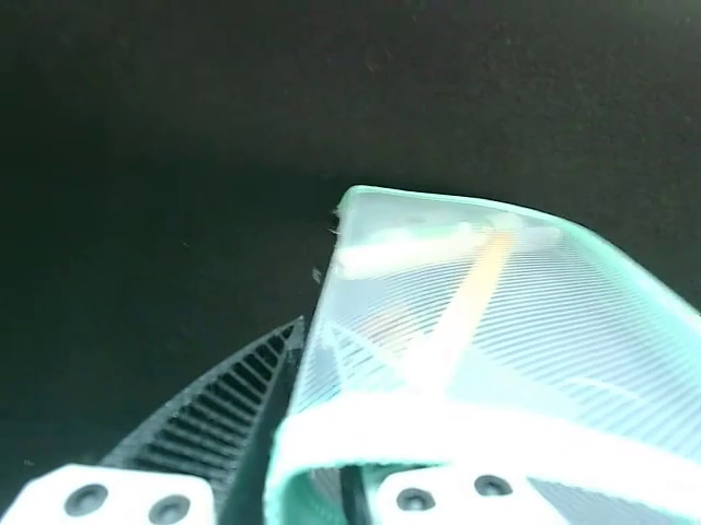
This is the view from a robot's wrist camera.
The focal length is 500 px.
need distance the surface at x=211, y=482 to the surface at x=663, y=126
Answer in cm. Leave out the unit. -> 26.5
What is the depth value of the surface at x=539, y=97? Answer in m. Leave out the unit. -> 0.240
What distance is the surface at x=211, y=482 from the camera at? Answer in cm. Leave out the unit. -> 8.2
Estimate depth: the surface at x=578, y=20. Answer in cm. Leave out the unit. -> 23.9
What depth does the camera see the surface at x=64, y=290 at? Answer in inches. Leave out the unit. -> 8.8
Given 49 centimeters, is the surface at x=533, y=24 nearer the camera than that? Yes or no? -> Yes
